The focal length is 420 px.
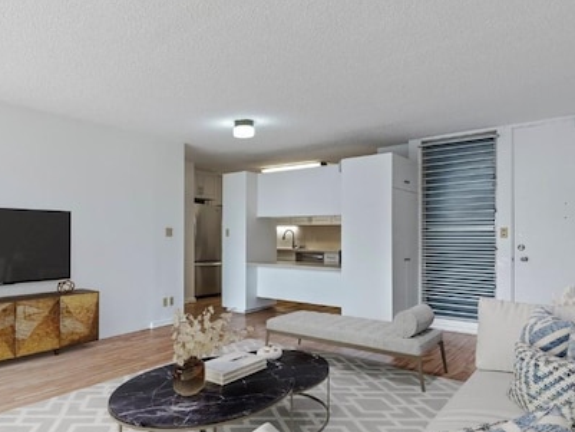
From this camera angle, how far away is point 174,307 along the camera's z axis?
18.2ft

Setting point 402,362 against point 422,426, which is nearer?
point 422,426

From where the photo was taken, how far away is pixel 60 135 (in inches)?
168

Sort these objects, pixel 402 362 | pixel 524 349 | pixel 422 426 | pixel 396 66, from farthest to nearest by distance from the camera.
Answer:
1. pixel 402 362
2. pixel 396 66
3. pixel 422 426
4. pixel 524 349

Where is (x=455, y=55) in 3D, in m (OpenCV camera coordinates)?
(1.15, -1.13, 3.26)

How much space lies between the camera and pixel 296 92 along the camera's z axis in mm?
3881

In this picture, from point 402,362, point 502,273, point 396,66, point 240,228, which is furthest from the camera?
point 240,228

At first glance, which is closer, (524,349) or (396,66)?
(524,349)

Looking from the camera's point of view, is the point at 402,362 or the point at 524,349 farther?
the point at 402,362

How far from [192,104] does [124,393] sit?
279 centimetres

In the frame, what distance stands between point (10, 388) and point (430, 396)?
3.22 meters

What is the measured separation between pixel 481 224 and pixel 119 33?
4775mm

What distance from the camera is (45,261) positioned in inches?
159

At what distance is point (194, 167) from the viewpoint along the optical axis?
766 centimetres

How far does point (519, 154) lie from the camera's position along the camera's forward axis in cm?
547

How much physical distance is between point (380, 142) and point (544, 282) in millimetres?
2559

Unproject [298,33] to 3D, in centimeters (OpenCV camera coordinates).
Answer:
(5, -114, 275)

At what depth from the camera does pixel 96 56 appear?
286 centimetres

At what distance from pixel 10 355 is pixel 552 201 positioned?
231 inches

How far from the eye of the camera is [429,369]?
3.98 meters

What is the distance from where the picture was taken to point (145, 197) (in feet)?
17.1

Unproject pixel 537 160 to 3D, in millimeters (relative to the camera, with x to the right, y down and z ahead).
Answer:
(2774, -623, 5367)

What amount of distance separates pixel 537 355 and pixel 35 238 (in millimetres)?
4130
